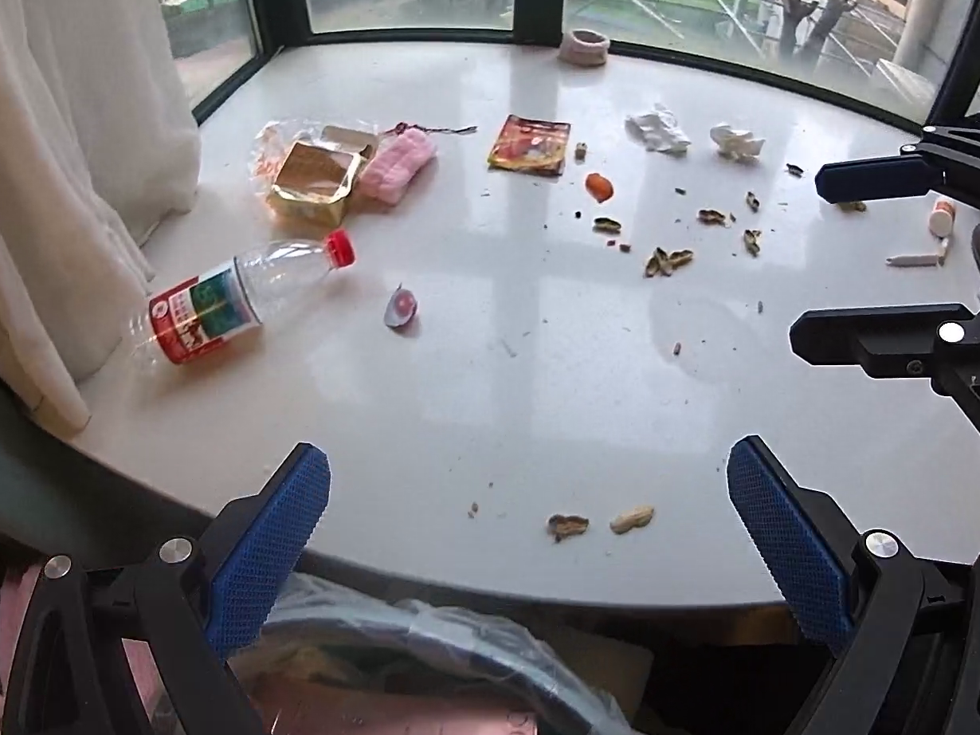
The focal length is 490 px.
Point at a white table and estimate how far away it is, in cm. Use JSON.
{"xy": [532, 396], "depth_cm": 35.6}
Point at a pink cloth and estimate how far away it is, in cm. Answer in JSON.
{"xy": [397, 165], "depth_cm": 47.4}
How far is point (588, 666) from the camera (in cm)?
39.7
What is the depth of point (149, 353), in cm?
32.8
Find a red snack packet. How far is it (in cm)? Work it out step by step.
Pixel: (530, 145)
Endpoints: (496, 140), (566, 151)
Apparent size = √((566 - 496)² + (151 - 140)²) = 71 px
Actual size ≈ 8.3 cm
Distance = focal length · actual size / apparent size = 490 · 8.3 / 71 = 57.3 cm
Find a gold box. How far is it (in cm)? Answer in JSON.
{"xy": [313, 181], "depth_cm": 44.4}
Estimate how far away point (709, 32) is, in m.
0.70
